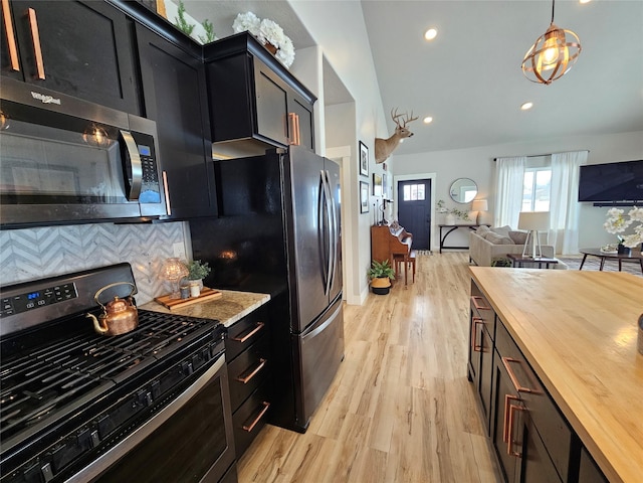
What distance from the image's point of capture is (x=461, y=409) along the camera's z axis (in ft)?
5.98

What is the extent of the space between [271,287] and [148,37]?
1304 mm

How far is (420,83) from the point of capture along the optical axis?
5.16 metres

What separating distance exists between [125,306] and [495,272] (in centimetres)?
213

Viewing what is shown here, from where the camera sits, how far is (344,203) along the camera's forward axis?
141 inches

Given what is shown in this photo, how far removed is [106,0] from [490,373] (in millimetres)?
2388

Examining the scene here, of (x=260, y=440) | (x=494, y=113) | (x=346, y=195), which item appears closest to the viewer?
(x=260, y=440)

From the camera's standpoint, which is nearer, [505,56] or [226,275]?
[226,275]

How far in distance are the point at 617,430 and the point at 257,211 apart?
59.1 inches

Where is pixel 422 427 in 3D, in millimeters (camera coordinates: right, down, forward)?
(634, 1164, 1694)

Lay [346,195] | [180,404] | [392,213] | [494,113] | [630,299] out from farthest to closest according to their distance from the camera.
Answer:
1. [392,213]
2. [494,113]
3. [346,195]
4. [630,299]
5. [180,404]

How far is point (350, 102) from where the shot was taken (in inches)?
135

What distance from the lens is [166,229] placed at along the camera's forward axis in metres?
1.62

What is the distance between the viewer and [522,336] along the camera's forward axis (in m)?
0.97

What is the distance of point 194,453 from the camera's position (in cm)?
103

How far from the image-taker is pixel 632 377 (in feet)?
2.43

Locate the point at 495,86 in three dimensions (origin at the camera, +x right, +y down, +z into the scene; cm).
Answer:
(329, -293, 509)

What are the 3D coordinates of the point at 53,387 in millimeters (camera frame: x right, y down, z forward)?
(-733, 400, 738)

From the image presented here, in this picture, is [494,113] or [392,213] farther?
[392,213]

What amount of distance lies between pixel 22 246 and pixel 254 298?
3.14 feet

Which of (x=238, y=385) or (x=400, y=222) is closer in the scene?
(x=238, y=385)

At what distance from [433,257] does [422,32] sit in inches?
188

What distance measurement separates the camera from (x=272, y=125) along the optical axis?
1672 millimetres
